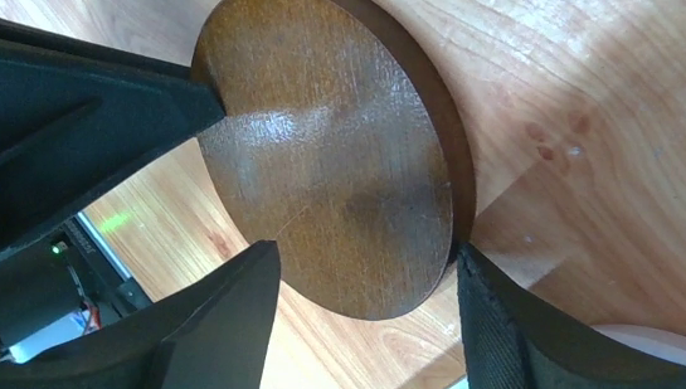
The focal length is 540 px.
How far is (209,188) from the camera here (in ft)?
0.778

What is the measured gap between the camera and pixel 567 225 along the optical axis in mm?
127

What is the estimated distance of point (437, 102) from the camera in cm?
13.0

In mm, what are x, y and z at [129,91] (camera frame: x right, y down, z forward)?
(-64, -31, 168)

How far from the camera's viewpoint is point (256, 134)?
0.578ft

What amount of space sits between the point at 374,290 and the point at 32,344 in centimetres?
29.6

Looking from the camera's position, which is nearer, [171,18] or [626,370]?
[626,370]

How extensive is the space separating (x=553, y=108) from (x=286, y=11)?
0.074 meters

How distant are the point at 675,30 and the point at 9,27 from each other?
0.175 meters

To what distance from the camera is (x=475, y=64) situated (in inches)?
4.94

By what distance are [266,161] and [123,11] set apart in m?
0.099

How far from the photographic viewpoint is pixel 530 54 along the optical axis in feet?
0.378

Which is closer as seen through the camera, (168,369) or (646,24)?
(168,369)

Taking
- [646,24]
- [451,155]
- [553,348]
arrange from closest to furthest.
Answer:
1. [553,348]
2. [646,24]
3. [451,155]

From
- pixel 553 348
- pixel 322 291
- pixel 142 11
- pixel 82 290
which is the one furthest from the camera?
pixel 82 290

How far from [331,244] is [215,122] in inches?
2.24

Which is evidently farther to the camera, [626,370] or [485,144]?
[485,144]

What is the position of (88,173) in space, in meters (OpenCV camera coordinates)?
(-0.078, -0.007, 0.172)

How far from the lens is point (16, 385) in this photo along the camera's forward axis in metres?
0.047

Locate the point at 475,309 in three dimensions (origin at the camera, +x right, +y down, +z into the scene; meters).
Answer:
(0.026, 0.023, 0.106)

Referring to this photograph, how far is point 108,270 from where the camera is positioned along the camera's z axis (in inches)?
14.24

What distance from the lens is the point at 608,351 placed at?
0.233 ft

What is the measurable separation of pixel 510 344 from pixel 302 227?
0.107m
